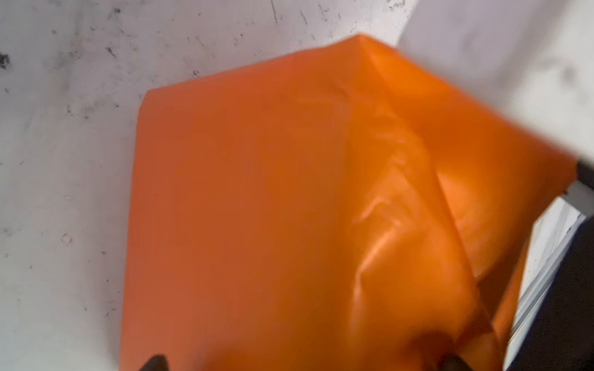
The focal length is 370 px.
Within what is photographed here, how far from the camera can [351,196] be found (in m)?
0.077

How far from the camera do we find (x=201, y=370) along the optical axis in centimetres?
10.2

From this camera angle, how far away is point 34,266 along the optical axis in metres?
0.166

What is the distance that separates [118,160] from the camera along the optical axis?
0.566 feet

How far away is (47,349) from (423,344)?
0.172m

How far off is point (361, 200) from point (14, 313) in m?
0.169

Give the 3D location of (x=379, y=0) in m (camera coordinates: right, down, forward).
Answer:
(0.050, -0.105, 0.220)

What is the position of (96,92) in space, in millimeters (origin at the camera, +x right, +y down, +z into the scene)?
(-88, -39, 164)

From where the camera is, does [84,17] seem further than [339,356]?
Yes

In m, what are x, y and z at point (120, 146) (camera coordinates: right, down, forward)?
(-0.080, -0.017, 0.172)

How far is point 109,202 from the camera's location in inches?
6.86

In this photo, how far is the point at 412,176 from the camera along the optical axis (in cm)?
7.8

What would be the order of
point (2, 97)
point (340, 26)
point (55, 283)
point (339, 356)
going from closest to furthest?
point (339, 356)
point (2, 97)
point (55, 283)
point (340, 26)

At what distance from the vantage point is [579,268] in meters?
0.084

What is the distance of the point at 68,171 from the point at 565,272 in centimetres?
18.2

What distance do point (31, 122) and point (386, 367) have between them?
161 millimetres

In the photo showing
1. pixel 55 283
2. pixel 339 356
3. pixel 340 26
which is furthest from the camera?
pixel 340 26

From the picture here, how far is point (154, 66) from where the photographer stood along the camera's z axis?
0.564ft

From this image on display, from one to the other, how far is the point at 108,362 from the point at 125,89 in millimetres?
124

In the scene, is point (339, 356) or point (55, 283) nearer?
point (339, 356)

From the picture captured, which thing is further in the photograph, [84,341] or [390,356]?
[84,341]

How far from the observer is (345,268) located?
0.249 ft

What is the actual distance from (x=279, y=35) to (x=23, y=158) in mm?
129
